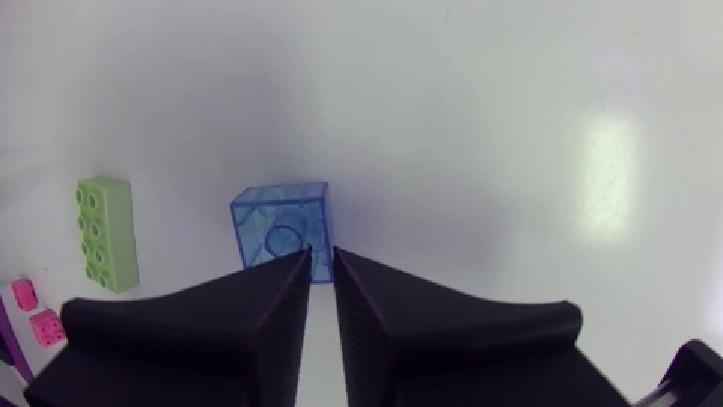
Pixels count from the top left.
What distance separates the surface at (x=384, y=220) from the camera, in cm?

Around 12.7 cm

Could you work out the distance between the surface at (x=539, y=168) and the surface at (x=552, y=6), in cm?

Around 5.9 cm

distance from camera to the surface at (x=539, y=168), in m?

Around 0.109 m

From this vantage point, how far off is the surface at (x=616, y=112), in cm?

Around 9.7 cm

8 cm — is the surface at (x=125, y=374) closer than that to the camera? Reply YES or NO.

YES

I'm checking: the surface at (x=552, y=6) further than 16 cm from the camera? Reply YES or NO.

NO

